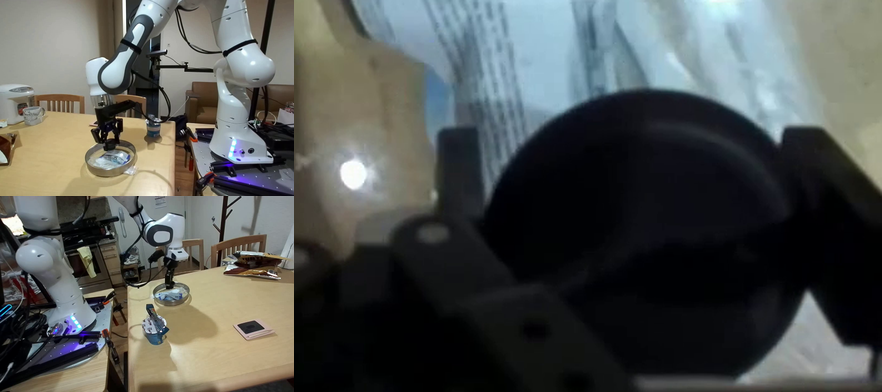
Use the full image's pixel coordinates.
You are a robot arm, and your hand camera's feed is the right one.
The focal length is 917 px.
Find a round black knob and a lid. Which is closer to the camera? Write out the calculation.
Round black knob: pixel (652, 236), depth: about 14.6 cm
Lid: pixel (371, 111), depth: about 24.5 cm
Comparison: 14.6 < 24.5
Closer to the camera: round black knob
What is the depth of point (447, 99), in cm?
22.6
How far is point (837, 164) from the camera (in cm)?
14.8
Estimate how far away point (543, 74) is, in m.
0.214
